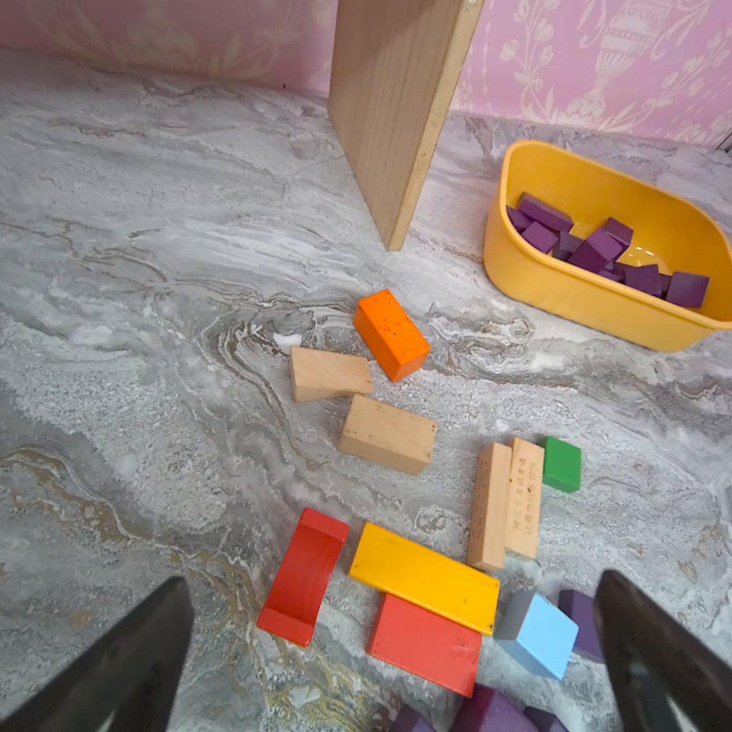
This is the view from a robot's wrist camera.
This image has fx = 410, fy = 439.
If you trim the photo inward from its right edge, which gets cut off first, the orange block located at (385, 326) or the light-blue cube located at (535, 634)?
The light-blue cube
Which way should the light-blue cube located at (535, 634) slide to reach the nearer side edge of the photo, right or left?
Right
